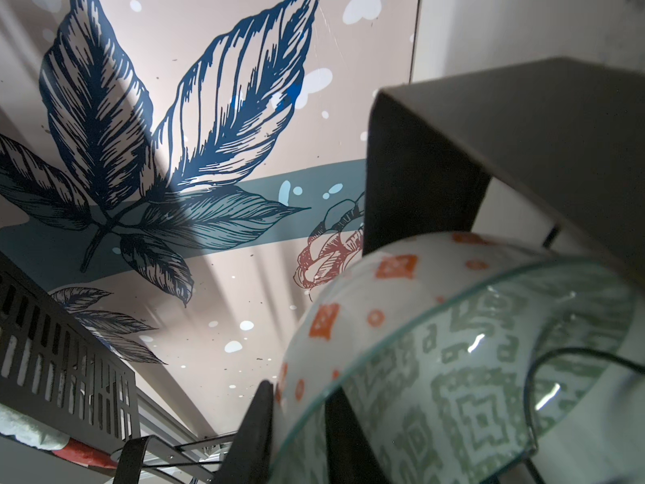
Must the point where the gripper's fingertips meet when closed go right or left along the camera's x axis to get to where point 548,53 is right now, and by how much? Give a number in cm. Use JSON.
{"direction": "right", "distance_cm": 8.9}

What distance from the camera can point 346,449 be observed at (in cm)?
6.7

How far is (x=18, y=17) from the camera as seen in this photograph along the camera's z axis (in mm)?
166

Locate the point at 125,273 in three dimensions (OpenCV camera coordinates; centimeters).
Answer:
(-24.9, 3.7, 32.0)

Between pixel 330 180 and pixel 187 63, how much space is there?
0.160 meters

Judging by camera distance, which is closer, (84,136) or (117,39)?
(117,39)

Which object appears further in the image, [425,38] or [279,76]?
[279,76]

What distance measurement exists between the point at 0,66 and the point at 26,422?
246 millimetres

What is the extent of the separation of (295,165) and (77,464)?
33.1cm

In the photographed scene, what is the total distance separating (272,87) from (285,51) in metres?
0.027

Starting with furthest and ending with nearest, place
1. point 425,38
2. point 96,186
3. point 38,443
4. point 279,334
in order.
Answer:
point 279,334 > point 96,186 > point 38,443 > point 425,38

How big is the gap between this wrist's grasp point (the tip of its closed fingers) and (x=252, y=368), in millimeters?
467

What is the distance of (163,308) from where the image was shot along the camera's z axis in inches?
14.57

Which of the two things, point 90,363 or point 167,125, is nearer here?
point 167,125

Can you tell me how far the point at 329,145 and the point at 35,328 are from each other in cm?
31.0

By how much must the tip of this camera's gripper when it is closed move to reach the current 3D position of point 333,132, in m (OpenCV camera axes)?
(0.018, -0.147, 0.163)

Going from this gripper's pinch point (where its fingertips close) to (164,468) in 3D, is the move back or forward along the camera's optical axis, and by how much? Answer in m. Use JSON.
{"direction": "forward", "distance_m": 0.123}

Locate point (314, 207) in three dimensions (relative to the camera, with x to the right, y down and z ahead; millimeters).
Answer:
(-11, -37, 309)

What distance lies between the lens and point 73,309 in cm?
33.9

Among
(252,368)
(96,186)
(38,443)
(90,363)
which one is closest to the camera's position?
(38,443)

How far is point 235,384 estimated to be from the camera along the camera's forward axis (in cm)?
53.6

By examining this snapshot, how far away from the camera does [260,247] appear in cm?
33.3

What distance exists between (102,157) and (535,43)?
1.012ft

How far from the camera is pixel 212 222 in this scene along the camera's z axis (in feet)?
0.979

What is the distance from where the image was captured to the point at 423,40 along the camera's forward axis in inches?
6.95

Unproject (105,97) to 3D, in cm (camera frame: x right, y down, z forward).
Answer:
(-17.9, -11.1, 20.5)

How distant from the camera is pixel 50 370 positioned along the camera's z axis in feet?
0.714
